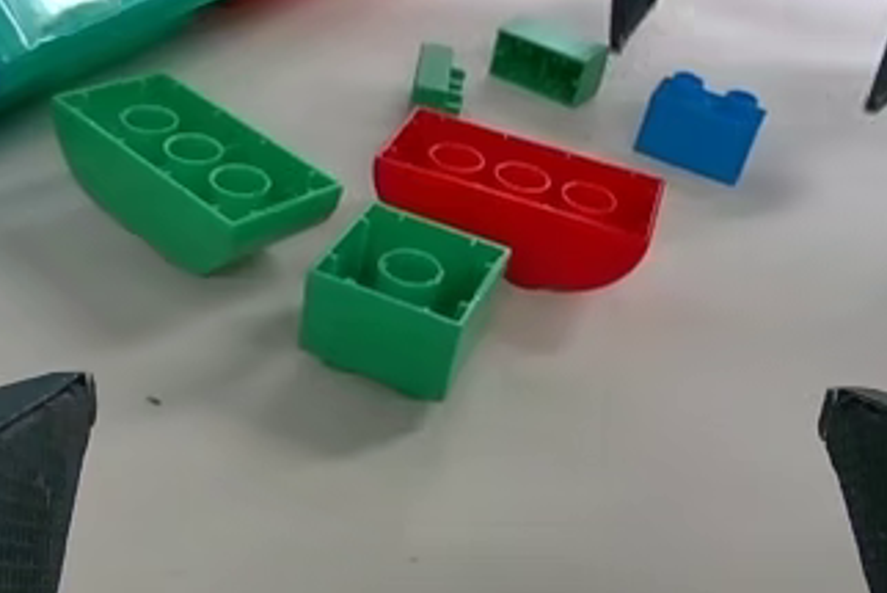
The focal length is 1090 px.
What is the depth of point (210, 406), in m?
0.194
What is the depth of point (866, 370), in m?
0.233
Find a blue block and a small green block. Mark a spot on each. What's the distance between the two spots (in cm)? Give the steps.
Blue block: pixel (701, 131), depth ≈ 29.4 cm
Small green block: pixel (194, 180), depth ≈ 22.5 cm
Difference in the image plane ≈ 12.8 cm
Depth difference = 29.4 - 22.5 = 6.9 cm
Straight-line distance = sqrt(difference in the image plane^2 + depth difference^2) = sqrt(12.8^2 + 6.9^2) = 14.5 cm
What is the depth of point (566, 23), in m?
0.375
